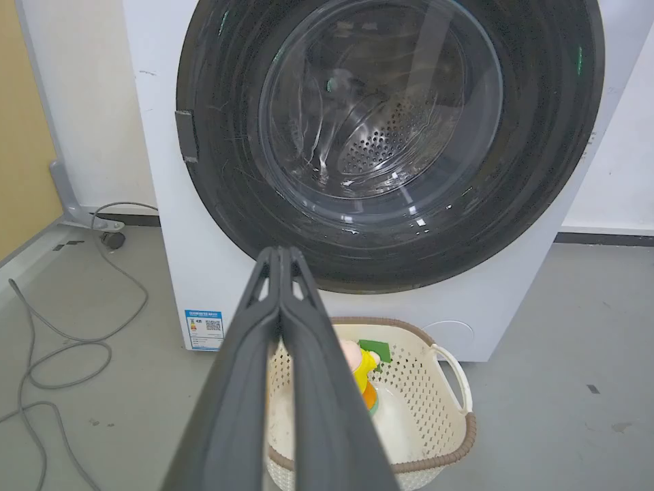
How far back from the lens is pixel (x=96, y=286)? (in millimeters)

~842 millimeters

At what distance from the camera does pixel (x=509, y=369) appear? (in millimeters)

~746 millimeters

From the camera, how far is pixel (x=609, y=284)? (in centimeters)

~102 centimeters

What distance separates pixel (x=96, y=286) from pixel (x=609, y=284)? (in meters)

~1.45 meters

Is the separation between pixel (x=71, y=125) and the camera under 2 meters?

yes

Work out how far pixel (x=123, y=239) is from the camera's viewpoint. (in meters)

~1.01 meters

